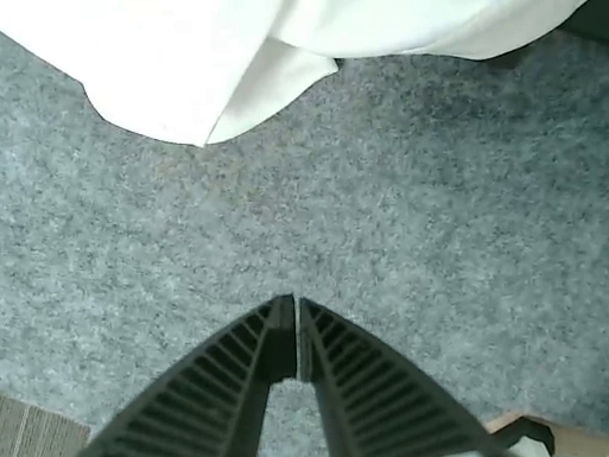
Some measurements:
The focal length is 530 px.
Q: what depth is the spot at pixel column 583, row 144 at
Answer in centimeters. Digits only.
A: 19.1
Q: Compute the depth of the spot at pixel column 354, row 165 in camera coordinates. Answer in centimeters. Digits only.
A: 20.3
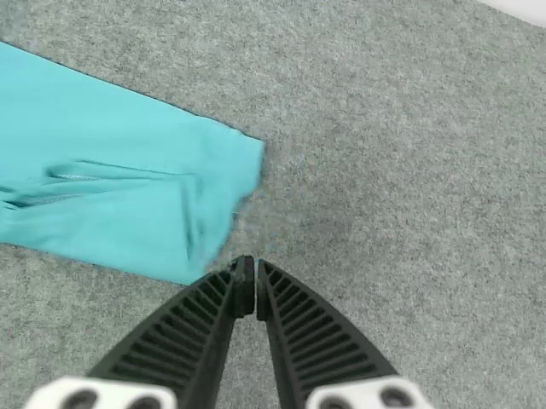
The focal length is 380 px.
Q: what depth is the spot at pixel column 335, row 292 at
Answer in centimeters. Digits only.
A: 33.3
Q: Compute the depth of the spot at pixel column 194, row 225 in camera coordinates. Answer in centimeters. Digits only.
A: 30.6
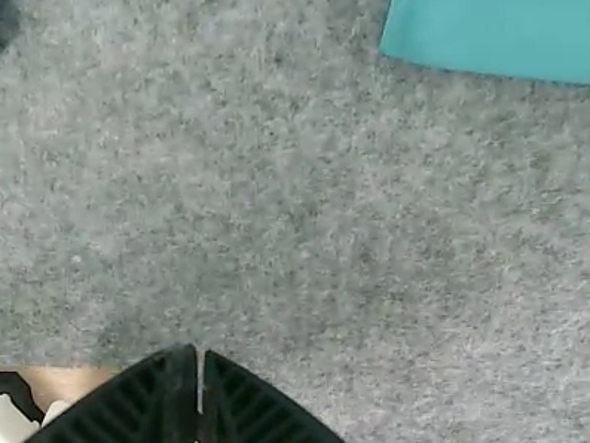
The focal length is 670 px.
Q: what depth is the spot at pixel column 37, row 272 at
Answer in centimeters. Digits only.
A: 20.8
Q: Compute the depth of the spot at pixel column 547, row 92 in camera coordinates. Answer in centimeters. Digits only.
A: 18.4
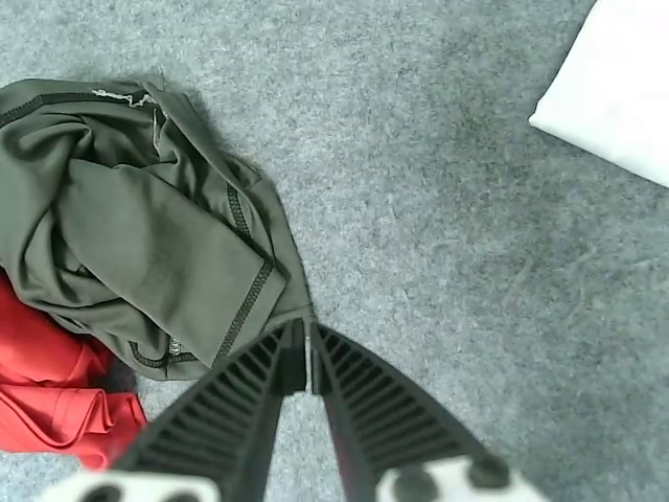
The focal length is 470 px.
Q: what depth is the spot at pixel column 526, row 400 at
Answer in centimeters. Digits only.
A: 26.5
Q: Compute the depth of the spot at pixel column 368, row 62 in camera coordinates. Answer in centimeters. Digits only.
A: 28.3
